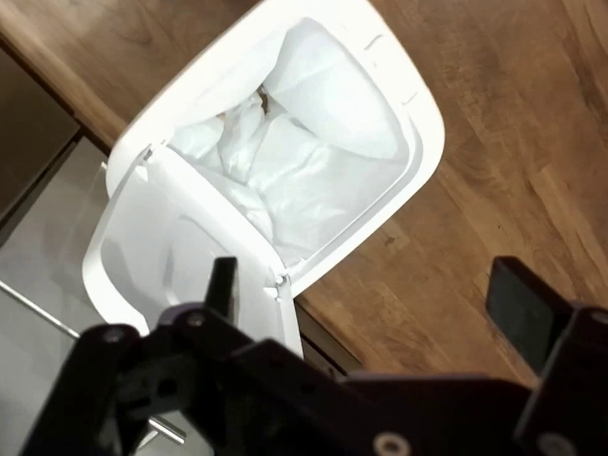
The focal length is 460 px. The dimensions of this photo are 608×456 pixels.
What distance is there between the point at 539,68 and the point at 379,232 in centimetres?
62.0

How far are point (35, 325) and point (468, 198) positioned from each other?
49.46 inches

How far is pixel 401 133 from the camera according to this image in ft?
2.05

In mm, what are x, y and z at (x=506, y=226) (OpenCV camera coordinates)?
(633, -5, 1492)

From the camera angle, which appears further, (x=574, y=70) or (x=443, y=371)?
(x=443, y=371)

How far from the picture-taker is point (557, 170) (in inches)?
57.48

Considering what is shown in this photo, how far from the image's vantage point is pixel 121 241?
1.243ft

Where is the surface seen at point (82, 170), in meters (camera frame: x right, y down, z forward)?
(-0.376, -0.098, 0.768)

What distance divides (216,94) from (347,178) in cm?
25.4

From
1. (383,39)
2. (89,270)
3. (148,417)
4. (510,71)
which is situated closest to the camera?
(148,417)

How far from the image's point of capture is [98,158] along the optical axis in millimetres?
891

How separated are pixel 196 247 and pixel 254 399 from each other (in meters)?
0.45

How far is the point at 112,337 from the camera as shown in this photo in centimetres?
10.2

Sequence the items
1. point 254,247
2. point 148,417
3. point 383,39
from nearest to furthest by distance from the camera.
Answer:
point 148,417 < point 383,39 < point 254,247

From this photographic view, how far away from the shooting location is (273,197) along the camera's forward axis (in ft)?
2.55

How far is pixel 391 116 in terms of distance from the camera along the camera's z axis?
61.5cm

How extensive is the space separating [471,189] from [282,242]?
34.72 inches

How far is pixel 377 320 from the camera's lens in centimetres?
149.5

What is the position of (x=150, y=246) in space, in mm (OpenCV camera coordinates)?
(-145, 18, 430)

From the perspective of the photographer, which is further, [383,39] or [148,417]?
[383,39]

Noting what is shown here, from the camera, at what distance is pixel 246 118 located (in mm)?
875

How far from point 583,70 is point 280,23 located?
46.06 inches

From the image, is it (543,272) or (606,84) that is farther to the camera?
(543,272)
